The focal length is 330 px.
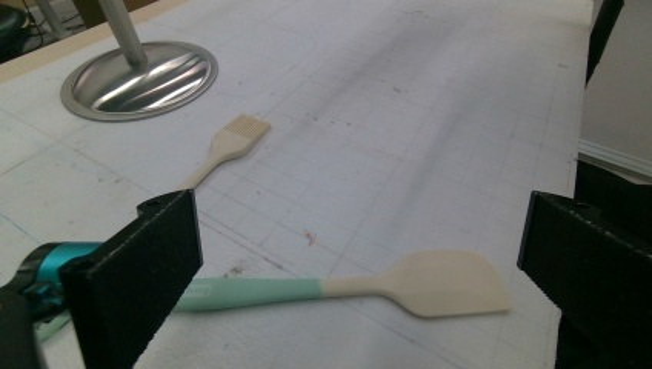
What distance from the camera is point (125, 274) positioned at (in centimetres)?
6.4

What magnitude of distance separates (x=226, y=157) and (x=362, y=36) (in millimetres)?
250

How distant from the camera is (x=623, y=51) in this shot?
3.290 feet

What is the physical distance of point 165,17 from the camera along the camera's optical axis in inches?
17.22

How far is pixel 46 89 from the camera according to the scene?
32.3 cm

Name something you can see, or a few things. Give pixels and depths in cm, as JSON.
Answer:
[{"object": "small pastry brush", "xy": [231, 142], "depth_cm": 26.8}, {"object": "spatula", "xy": [429, 282], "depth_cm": 19.5}]

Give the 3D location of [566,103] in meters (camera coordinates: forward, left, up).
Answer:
(0.320, -0.232, 0.078)

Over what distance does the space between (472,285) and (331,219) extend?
0.312 feet

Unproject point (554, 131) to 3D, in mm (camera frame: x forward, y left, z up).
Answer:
(292, -201, 46)

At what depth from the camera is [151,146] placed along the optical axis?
0.270m

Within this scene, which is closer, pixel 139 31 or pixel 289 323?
pixel 289 323

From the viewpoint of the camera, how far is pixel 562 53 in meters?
0.386

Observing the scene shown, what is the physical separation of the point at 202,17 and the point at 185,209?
0.435 meters

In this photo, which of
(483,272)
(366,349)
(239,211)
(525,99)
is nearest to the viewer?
(366,349)

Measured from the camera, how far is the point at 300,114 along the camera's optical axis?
302mm

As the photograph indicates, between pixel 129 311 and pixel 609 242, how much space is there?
9.8cm

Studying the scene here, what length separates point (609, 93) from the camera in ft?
3.588

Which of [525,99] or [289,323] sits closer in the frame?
[289,323]
